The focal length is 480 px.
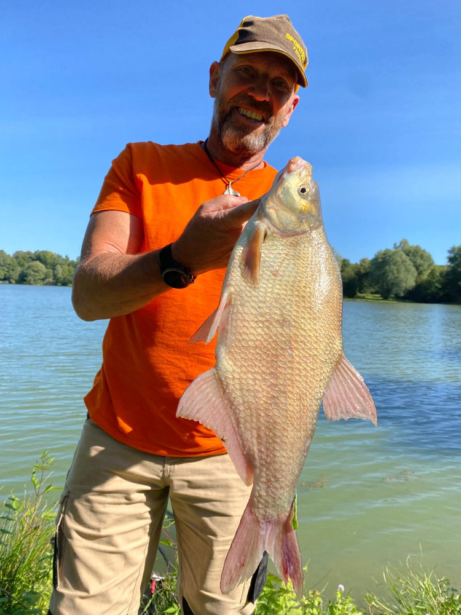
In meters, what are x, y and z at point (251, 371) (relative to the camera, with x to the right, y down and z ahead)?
(0.08, 0.24, 1.77)

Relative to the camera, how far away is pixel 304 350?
1.82 m

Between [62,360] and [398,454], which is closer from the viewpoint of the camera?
[398,454]

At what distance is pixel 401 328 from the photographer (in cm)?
3962

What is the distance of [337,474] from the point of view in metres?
8.71

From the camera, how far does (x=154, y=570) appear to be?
450 cm

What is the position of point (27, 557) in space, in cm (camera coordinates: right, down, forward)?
(-162, 200, 388)

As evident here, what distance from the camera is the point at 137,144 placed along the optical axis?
9.62 feet

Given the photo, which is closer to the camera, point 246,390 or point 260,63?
point 246,390

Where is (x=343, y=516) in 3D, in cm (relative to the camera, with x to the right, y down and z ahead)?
(168, 310, 720)

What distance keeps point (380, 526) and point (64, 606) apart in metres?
5.68

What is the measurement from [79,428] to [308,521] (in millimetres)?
5719

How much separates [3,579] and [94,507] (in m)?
1.61

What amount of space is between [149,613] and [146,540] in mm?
1417

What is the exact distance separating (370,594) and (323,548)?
1.48 metres

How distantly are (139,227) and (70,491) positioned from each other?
4.86ft

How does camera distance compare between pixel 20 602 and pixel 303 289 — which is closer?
pixel 303 289

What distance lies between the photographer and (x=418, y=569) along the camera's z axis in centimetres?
593

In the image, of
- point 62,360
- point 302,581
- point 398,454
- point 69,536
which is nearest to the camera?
point 302,581

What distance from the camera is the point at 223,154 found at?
298cm

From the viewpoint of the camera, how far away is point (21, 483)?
7.71 m

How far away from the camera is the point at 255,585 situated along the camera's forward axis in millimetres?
2648

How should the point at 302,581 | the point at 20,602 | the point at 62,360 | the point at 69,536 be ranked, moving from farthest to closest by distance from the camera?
the point at 62,360
the point at 20,602
the point at 69,536
the point at 302,581
